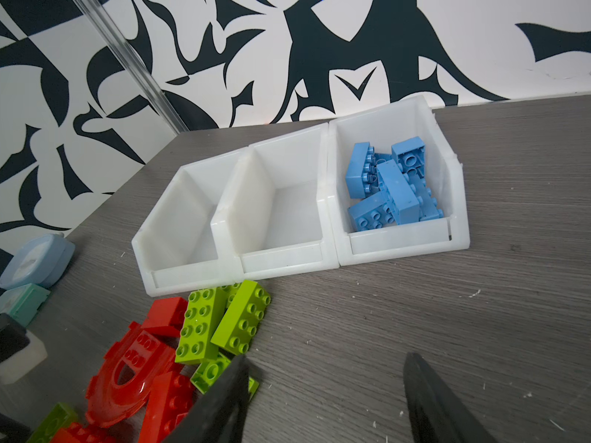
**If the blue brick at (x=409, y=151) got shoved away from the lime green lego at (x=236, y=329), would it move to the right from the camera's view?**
yes

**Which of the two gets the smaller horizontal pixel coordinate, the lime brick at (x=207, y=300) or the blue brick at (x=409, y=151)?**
the lime brick

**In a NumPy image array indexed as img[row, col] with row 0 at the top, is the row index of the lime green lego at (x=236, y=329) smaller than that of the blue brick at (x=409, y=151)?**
no

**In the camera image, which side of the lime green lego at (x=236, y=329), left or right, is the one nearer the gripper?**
right

